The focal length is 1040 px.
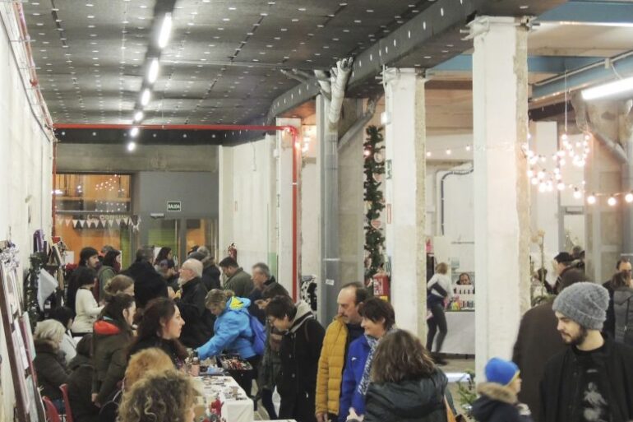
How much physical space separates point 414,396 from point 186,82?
43.7 feet

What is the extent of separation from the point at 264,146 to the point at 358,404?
1678cm

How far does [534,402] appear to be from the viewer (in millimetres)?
5766

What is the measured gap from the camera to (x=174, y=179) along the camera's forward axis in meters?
26.8

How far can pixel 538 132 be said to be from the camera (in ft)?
70.7

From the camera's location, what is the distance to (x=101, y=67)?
15641 mm

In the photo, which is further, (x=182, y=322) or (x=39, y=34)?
(x=39, y=34)

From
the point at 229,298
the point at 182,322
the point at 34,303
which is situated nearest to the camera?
the point at 182,322

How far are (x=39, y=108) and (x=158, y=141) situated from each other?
37.4 feet

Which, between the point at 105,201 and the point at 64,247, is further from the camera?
the point at 105,201

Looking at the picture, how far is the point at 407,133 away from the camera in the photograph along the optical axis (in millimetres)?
12656

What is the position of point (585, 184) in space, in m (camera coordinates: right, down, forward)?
(4.90, -0.48, 19.02)

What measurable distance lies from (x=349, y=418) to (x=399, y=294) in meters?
7.30

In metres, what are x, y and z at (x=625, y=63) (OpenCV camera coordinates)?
(4.55, -2.17, 15.41)

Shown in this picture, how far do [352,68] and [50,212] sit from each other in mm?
9075

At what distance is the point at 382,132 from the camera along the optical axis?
18.1m

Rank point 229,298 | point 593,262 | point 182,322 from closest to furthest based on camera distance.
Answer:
point 182,322, point 229,298, point 593,262

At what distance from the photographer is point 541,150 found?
21484 millimetres

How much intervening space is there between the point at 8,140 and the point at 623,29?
359 inches

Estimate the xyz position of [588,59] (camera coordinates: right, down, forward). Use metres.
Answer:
(4.32, -2.40, 16.61)

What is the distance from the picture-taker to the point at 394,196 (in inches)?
501

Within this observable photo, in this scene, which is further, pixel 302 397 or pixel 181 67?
pixel 181 67

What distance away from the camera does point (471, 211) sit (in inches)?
921
